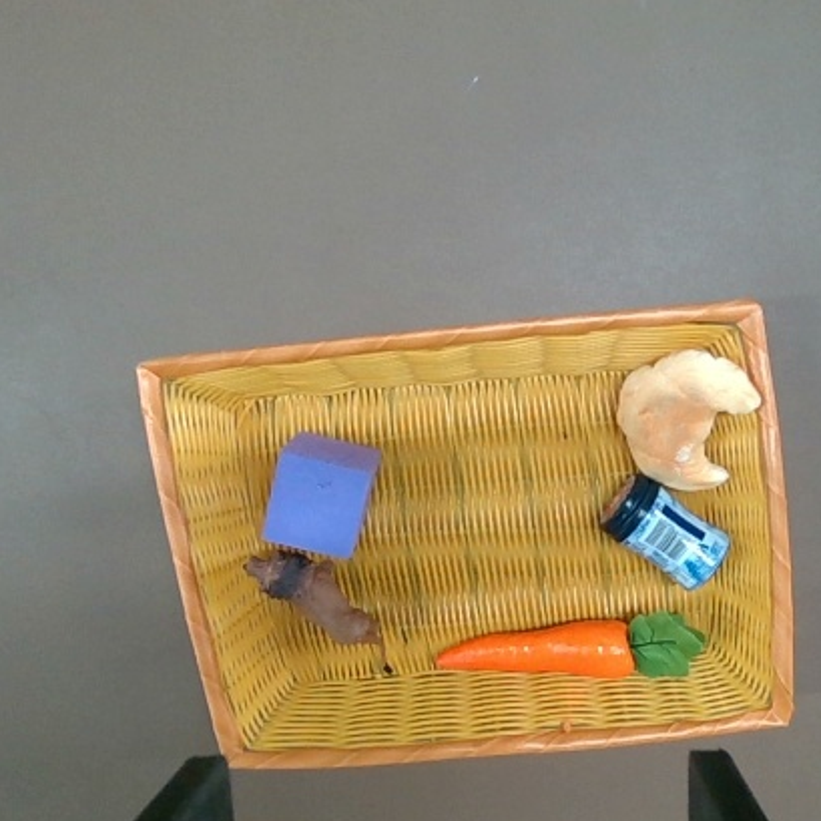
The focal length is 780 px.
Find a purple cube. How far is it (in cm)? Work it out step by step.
Pixel: (324, 476)
Opposite edges: (308, 551), (333, 440)
Apparent size = sqrt((333 - 308)^2 + (551 - 440)^2) = 114 px
Physical size: about 7.7 cm
Distance = focal length * physical size / apparent size = 780 * 7.7 / 114 = 52.7 cm
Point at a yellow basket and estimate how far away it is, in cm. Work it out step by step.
Pixel: (490, 422)
Opposite edges: (178, 573), (785, 511)
Apparent size = sqrt((785 - 178)^2 + (573 - 511)^2) = 610 px
Physical size: about 39.4 cm
Distance = focal length * physical size / apparent size = 780 * 39.4 / 610 = 50.4 cm
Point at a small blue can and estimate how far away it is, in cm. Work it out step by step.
Pixel: (645, 518)
Opposite edges: (617, 496), (715, 569)
Apparent size = sqrt((715 - 617)^2 + (569 - 496)^2) = 122 px
Physical size: about 8.1 cm
Distance = focal length * physical size / apparent size = 780 * 8.1 / 122 = 51.8 cm
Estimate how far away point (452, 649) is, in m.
0.572
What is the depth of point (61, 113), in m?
0.527
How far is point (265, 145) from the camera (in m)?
0.528
